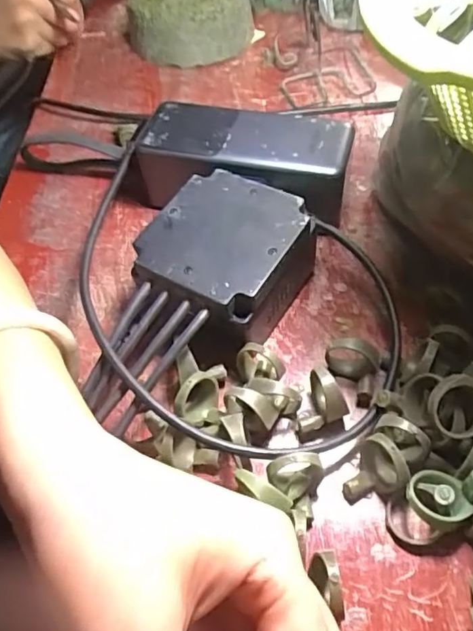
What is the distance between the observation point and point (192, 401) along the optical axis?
26.9cm

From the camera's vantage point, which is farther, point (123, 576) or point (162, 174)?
point (162, 174)

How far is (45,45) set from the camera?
0.468 m

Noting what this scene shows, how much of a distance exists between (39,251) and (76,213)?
1.48 inches

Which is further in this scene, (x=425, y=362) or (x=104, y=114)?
(x=104, y=114)

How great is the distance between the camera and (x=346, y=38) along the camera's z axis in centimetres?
48.3

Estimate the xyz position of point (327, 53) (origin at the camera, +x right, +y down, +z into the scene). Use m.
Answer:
(0.081, -0.234, 0.474)

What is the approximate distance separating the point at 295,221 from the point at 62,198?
7.33 inches

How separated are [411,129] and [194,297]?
0.476 ft

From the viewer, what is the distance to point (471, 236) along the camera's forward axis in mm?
236

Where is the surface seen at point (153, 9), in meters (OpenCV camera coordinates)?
(-0.067, -0.249, 0.439)

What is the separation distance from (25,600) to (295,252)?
198 millimetres

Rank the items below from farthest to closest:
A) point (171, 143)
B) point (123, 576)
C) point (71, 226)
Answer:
point (71, 226), point (171, 143), point (123, 576)

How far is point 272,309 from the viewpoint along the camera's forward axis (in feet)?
0.911

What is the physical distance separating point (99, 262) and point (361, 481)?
20.4 centimetres

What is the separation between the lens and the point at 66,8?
445 millimetres

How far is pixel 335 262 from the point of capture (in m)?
0.323

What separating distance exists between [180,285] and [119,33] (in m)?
0.349

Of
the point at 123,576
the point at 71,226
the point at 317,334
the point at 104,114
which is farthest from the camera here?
the point at 104,114

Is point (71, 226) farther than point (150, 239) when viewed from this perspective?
Yes

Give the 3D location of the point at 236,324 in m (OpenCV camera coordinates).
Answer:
(0.000, 0.004, 0.261)

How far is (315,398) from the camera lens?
0.266 m

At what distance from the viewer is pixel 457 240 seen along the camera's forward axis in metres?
0.248
